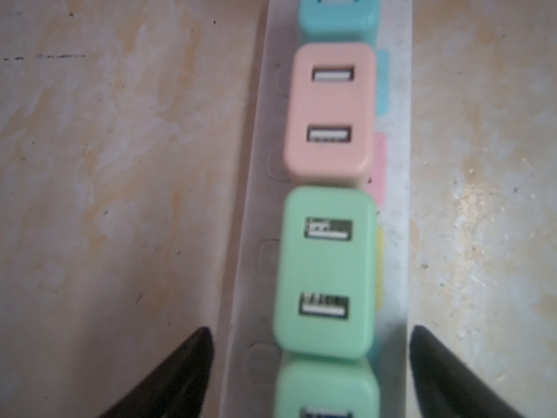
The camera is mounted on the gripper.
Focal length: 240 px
<question>Suppose the long white power strip and the pink socket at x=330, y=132 were shifted, keeping their distances from the camera, so it looked straight through both. Which would be at the back, the long white power strip or the pink socket?</question>
<answer>the long white power strip</answer>
<question>If this image loads line by line from the top down, which of the pink socket or the teal cube plug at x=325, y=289 appears on screen first?</question>
<answer>the pink socket</answer>
<question>Is `depth(the pink socket) - depth(the long white power strip)` negative or positive?</question>
<answer>negative</answer>
